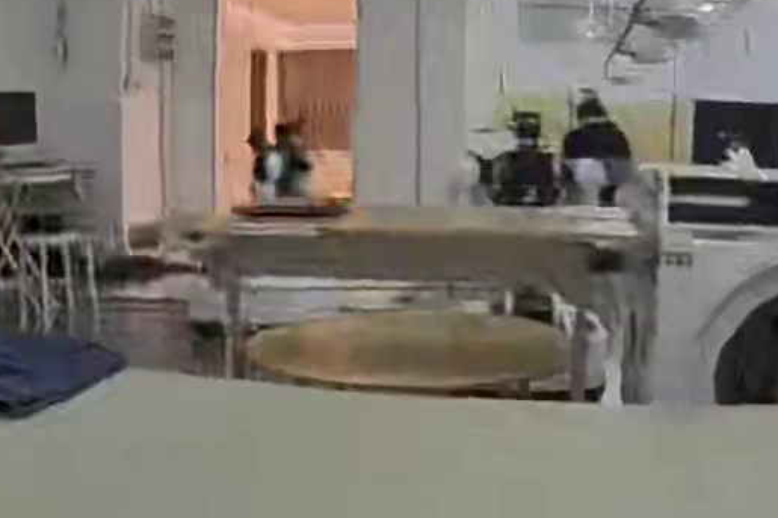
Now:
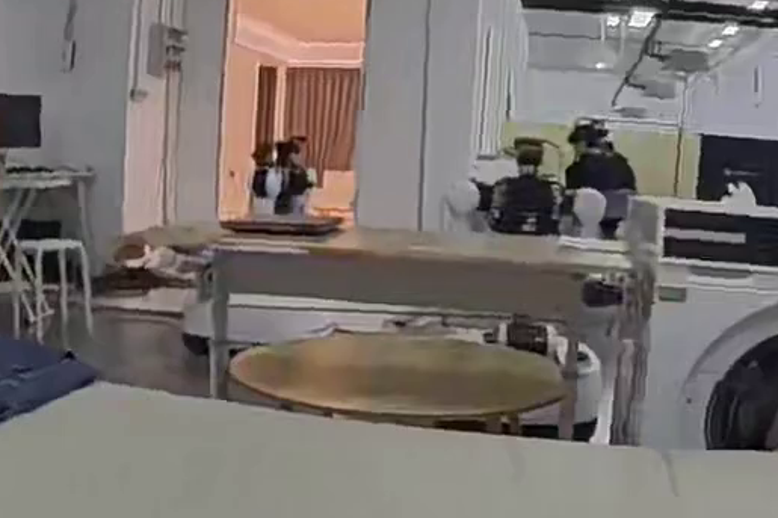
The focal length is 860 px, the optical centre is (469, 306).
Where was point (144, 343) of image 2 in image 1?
[150, 331]
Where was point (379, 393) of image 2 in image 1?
[389, 367]
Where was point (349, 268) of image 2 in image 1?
[358, 247]
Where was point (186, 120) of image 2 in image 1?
[180, 108]
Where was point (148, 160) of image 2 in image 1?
[144, 150]
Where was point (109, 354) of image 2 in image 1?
[122, 342]
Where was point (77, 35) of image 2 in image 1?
[69, 30]
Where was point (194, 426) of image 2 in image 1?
[227, 408]
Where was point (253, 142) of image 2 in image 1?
[247, 127]
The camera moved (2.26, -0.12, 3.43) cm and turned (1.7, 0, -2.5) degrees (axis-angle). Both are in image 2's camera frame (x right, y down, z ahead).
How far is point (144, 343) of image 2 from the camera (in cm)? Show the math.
Same point in image 1: (150, 331)
Lens distortion: too large to triangulate
Depth by eye ≈ 402.7 cm
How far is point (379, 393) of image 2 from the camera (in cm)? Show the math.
Same point in image 1: (389, 367)
Lens distortion: small
Without the rotation = (389, 367) rotated by (-1.7, 0, 2.5) degrees = (386, 389)
Shift in x = 386 − 379 = 7 px, too small to triangulate
Depth by eye ≈ 170.0 cm
